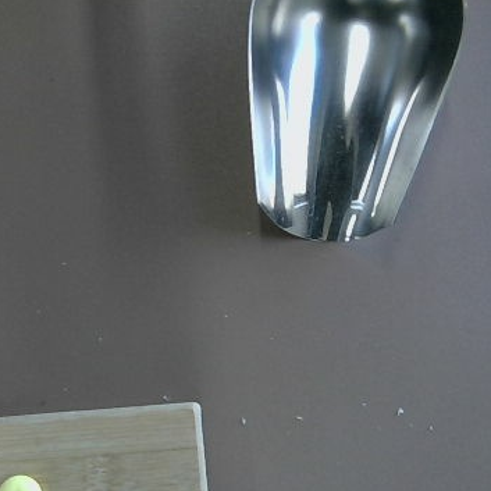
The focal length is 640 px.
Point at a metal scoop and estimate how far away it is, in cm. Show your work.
Location: (352, 38)
Endpoints: (252, 100), (441, 100)
Size in the image = 441 - 252 = 189 px
Physical size ≈ 8.8 cm
Distance = focal length × physical size / size in the image = 640 × 8.8 / 189 = 29.8 cm
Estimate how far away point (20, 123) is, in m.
0.339
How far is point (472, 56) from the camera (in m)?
0.326
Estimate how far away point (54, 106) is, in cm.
33.8
